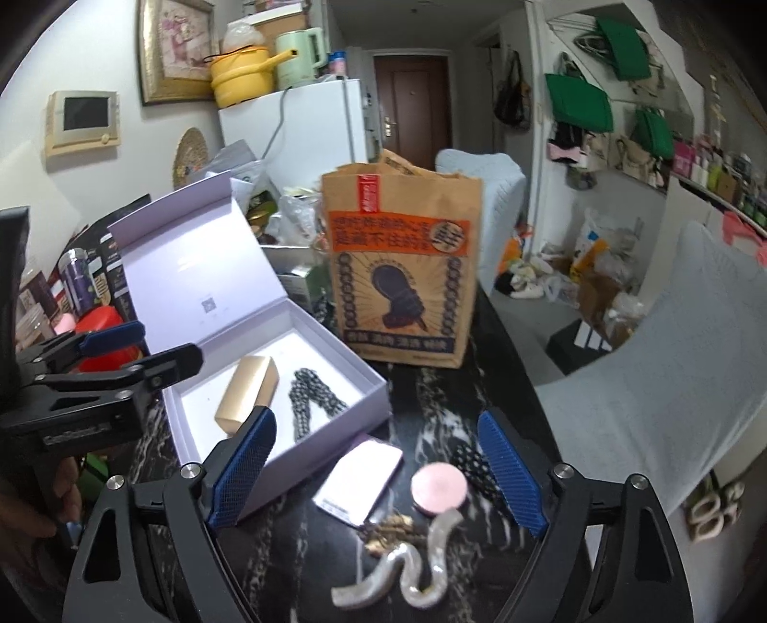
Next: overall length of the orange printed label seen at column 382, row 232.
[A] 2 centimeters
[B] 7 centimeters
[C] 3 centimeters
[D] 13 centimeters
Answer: [D] 13 centimeters
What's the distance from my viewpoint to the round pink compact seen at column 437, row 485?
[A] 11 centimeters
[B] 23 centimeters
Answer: [B] 23 centimeters
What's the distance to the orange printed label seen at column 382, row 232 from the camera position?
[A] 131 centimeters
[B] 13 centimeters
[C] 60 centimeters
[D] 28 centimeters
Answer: [D] 28 centimeters
